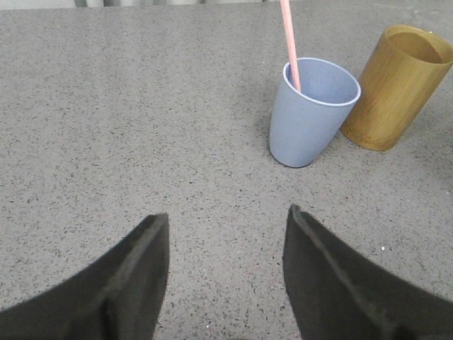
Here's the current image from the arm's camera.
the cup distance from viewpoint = 329 mm.
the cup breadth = 72 mm.
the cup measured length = 118 mm.
